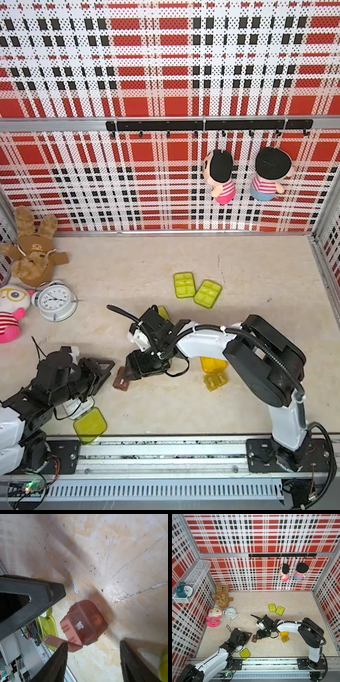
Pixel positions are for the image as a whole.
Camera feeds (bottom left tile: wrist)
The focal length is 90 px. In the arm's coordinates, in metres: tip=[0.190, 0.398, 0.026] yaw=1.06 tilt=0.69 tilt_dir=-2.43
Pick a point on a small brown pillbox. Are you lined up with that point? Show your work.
Small brown pillbox: at (84, 621)
Going straight down, the gripper lands at: (104, 638)
Offset right in the image ≈ -0.010 m
Offset up in the image ≈ 0.028 m
Image right, in the arm's axes = (cos(yaw), sin(yaw)) = (cos(1.06), sin(1.06)) = (0.489, 0.872)
Image up, in the arm's axes = (-sin(yaw), cos(yaw)) = (-0.872, 0.489)
Move = offset right × image right + offset up × image up = -0.010 × (0.489, 0.872) + 0.028 × (-0.872, 0.489) = (-0.029, 0.005) m
Goal = tip + move = (0.190, 0.398) + (-0.029, 0.005) = (0.161, 0.403) m
Length of the move = √((-0.029)² + 0.005²) = 0.029 m
Lined up (within 0.02 m)? 0.029 ≥ 0.02, so no
